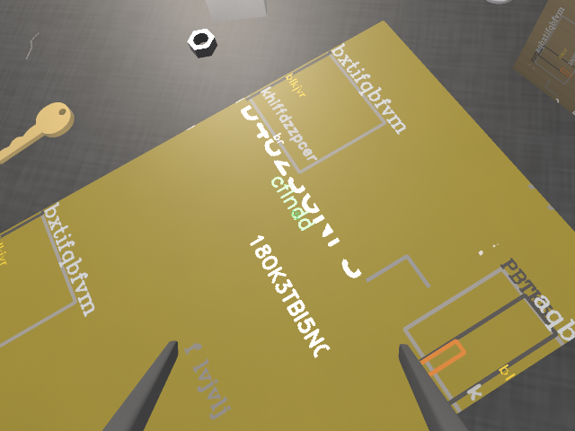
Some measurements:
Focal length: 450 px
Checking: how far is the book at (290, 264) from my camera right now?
18.5 cm
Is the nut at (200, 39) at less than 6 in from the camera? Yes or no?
no
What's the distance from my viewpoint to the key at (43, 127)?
23.6 cm
